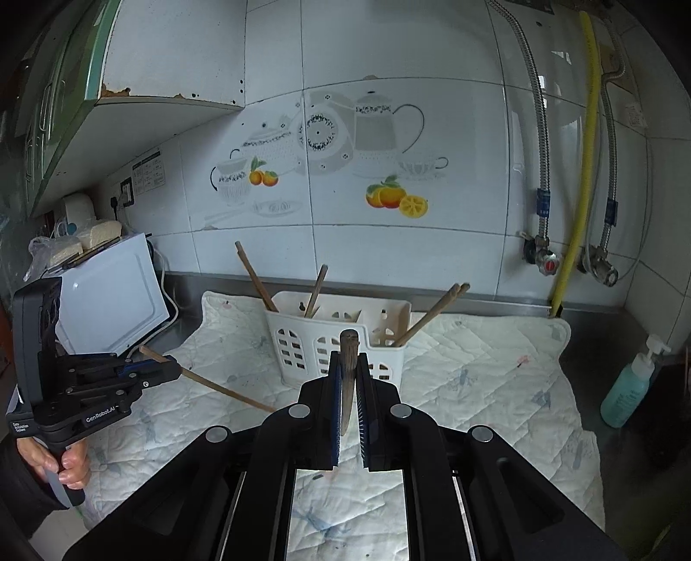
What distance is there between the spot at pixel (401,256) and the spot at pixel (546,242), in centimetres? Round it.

Roughly 25 centimetres.

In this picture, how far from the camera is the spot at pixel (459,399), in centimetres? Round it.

Roughly 36 centimetres from the viewpoint.

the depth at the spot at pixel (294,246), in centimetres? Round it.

Depth: 49 centimetres.

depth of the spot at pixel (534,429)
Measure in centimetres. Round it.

Roughly 27 centimetres.

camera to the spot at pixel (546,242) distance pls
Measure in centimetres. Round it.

Somewhere near 31 centimetres.

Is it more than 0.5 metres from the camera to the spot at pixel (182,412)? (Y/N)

N

